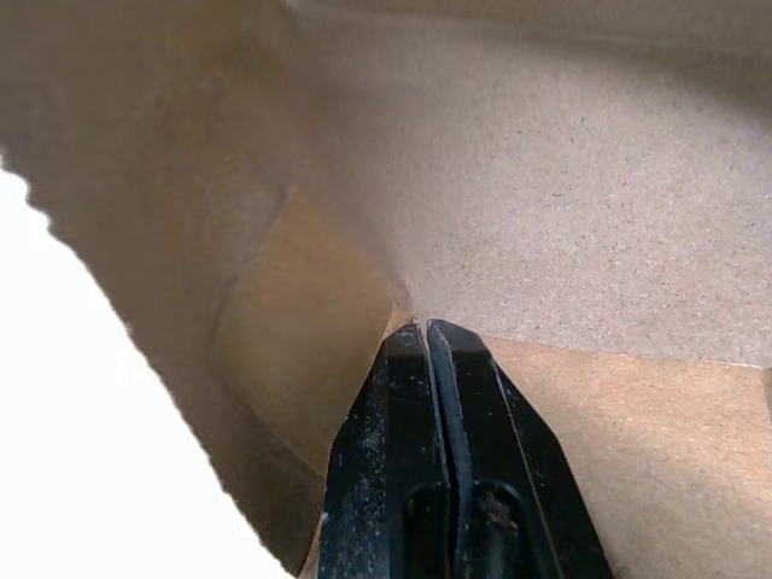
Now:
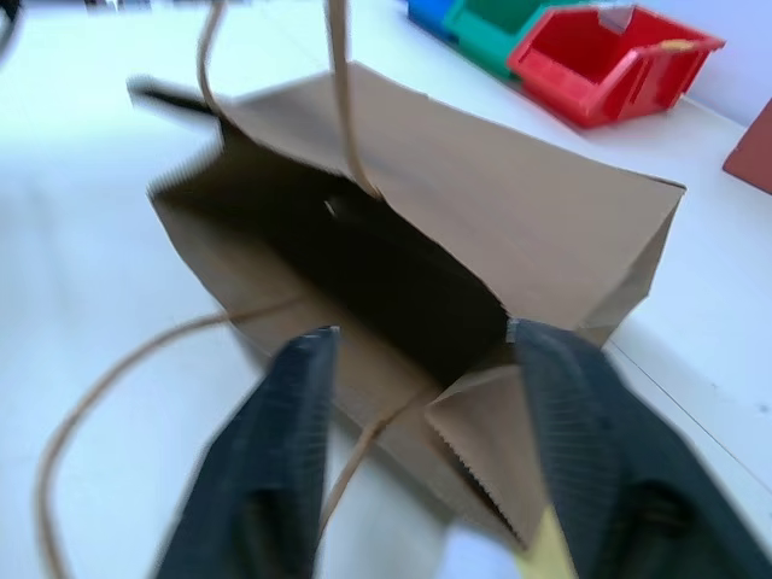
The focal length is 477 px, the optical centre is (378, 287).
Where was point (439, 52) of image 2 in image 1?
out of view
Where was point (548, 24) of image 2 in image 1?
out of view
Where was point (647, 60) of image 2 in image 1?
out of view
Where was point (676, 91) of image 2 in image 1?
out of view
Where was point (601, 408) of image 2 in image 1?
on the gripper
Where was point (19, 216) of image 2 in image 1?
out of view
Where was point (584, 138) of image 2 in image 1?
out of view
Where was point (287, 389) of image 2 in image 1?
on the gripper
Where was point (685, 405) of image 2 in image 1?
out of view
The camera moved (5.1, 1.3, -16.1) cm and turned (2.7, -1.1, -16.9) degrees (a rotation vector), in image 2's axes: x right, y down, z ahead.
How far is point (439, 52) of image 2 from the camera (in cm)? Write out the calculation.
Match in image 1: out of view, so can't triangulate
Depth by eye ≈ 59.8 cm
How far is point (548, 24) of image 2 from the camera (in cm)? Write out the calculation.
Match in image 1: out of view, so can't triangulate
Depth by eye ≈ 51.9 cm
